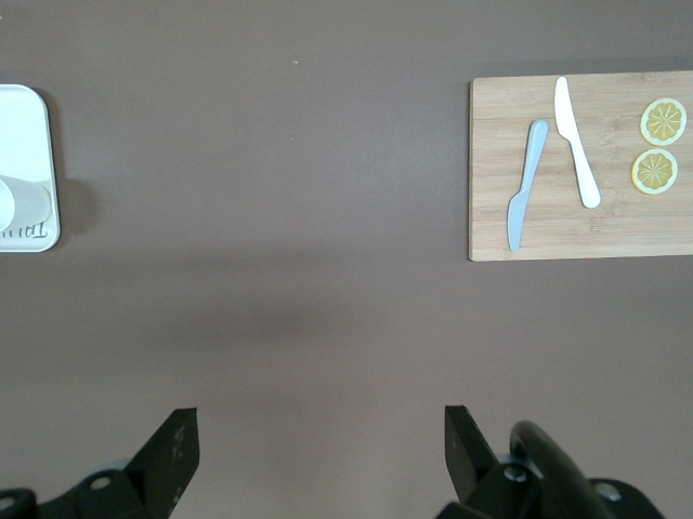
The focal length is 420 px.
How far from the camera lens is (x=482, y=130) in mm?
551

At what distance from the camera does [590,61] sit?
0.546 m

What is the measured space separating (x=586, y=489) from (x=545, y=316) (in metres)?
0.551

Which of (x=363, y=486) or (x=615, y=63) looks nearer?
(x=615, y=63)

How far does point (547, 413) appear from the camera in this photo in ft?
2.015

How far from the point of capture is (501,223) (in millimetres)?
566

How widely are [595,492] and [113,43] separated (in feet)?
2.209

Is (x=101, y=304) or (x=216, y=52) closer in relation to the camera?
(x=216, y=52)

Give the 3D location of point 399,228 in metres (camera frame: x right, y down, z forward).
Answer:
(0.069, -0.045, 0.578)

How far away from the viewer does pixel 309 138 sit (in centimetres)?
56.2

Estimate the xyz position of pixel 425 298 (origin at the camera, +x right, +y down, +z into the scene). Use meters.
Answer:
(0.107, 0.053, 0.592)

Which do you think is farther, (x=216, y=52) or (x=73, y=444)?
(x=73, y=444)

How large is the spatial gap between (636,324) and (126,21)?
81.3 cm

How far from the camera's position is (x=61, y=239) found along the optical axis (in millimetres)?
583

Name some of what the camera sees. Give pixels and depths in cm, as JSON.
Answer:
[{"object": "wooden cutting board", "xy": [606, 233], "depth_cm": 57.0}]

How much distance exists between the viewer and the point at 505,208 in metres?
0.564

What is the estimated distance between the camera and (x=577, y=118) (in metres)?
0.549

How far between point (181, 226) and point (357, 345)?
0.980 feet
